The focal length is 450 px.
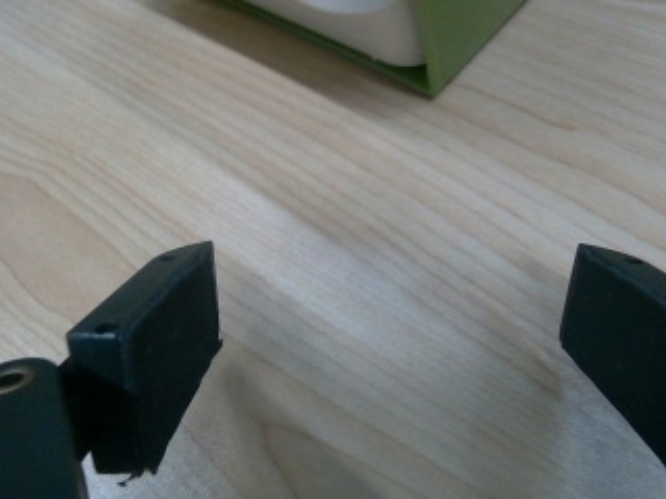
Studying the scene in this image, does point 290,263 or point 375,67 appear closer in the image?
point 290,263

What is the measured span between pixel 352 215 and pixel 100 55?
12.2 centimetres

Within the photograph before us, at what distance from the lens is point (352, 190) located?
13.4cm

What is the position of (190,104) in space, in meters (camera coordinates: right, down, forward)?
(-0.049, -0.050, 0.156)

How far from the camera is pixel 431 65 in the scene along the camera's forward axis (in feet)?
0.439

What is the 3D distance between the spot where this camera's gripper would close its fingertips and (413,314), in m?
0.011

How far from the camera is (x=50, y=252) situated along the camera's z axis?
0.412 ft

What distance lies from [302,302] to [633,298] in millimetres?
71

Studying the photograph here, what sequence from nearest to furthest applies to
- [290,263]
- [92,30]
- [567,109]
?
[290,263] < [567,109] < [92,30]

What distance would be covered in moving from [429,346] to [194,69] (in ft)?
0.425

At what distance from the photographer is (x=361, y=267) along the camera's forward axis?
0.393ft

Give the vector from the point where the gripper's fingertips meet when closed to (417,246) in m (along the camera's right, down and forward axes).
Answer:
(0.011, -0.009, 0.011)

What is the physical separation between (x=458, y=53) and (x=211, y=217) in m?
0.095

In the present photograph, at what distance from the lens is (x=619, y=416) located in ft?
0.320

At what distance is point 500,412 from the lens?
0.099 metres

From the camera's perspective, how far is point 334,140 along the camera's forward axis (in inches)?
5.70

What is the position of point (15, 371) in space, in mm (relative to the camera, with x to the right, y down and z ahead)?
(-43, 17, 62)

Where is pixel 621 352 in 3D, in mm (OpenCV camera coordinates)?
(50, 18, 76)

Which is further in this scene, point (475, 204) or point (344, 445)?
point (475, 204)

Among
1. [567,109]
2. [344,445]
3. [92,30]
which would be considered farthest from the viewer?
[92,30]

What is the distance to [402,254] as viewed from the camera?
0.121m

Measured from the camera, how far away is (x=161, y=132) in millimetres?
150

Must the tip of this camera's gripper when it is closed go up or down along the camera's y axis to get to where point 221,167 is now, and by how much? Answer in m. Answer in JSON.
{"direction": "up", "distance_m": 0.034}

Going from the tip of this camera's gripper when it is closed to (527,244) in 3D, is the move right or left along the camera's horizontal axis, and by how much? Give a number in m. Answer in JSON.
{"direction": "right", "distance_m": 0.041}

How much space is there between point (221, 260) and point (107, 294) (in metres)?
0.030

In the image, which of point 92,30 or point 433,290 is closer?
point 433,290

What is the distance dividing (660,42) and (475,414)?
163 millimetres
